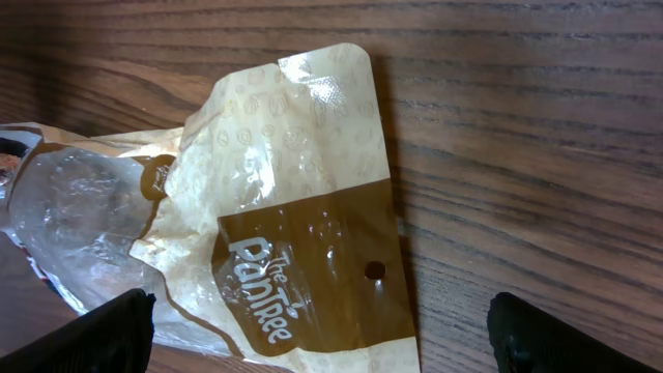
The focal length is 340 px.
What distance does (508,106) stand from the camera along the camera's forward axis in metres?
0.11

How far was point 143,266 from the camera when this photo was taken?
138 millimetres

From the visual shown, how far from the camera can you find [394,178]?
127 millimetres

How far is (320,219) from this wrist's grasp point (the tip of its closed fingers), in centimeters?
2.9

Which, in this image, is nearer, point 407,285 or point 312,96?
point 312,96

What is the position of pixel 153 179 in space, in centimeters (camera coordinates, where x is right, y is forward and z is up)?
(-7.6, 14.6, 0.2)

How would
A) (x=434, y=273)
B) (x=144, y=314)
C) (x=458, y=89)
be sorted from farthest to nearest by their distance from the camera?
(x=434, y=273) > (x=458, y=89) > (x=144, y=314)

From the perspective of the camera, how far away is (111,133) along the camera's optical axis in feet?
0.59

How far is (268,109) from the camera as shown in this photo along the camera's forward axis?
4.06 inches

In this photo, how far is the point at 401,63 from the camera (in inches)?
4.52

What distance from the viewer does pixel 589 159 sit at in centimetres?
10.2

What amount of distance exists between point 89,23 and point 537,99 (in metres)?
0.20

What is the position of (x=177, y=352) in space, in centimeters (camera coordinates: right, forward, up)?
(-9.7, 21.3, -10.8)

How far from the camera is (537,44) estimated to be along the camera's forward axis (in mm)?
99

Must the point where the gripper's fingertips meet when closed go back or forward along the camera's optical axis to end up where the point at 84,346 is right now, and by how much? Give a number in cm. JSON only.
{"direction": "back", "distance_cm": 2.9}

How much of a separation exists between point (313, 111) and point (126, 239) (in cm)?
10.0

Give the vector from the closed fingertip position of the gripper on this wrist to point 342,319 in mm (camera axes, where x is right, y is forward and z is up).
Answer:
(5, 32, -16)

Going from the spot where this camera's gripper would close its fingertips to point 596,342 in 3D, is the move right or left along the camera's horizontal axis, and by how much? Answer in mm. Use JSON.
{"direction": "right", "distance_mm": 52}

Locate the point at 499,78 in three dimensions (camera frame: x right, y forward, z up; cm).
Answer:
(5.4, 10.5, 3.4)

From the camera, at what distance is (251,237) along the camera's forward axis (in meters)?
0.12

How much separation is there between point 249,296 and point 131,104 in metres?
0.12

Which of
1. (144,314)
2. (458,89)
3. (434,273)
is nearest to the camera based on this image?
(144,314)

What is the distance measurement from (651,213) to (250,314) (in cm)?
13.6

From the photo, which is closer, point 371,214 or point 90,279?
point 371,214

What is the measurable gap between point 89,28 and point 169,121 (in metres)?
0.06

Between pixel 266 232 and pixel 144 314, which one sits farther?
pixel 266 232

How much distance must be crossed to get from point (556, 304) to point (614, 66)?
0.08 m
